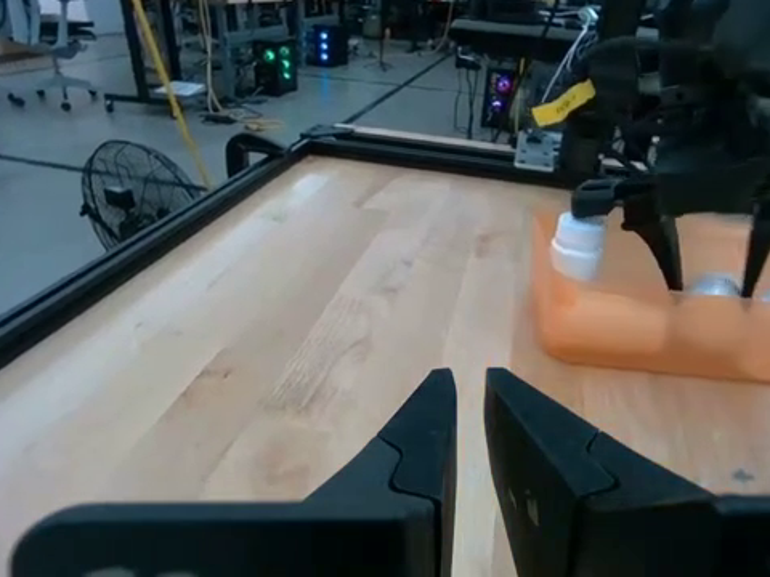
Please estimate how far the black frame rail @ (95, 281) lies ahead of the gripper tips along its pointing axis. Answer in cm. A rough figure will do. Just the number. -> 26
In this picture, the black frame rail @ (95, 281) is left of the gripper or right? -> left
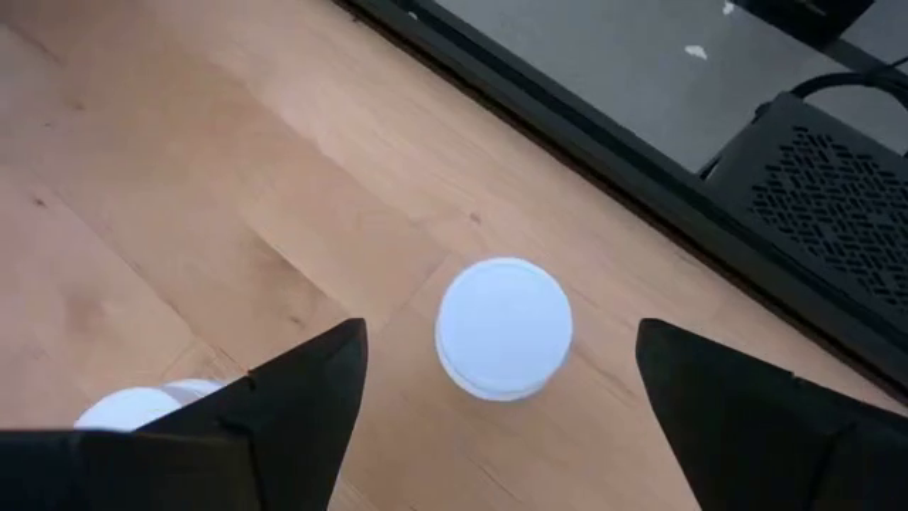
Please estimate how far the pill bottle lies ahead of the gripper tips along its pointing axis. Answer in cm. A rough figure will do. Just the number. -> 1
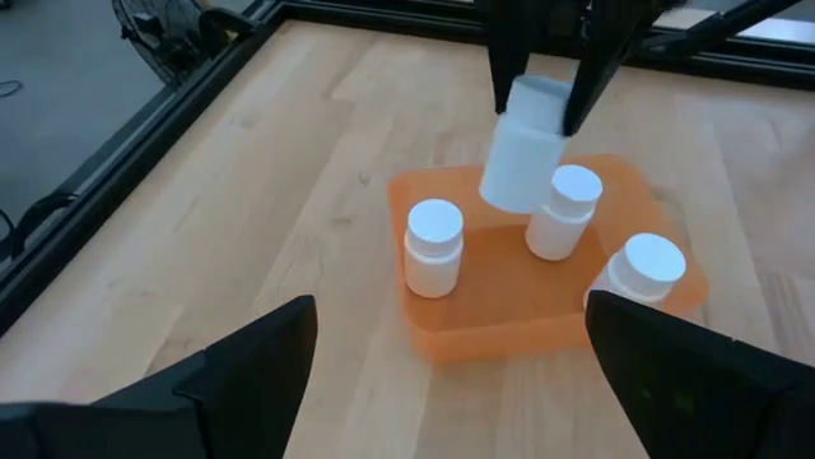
Please estimate how far the held bottle @ (522, 161) lies ahead of the gripper tips along its pointing axis. Answer in cm. A rough figure will do. Just the number. -> 12
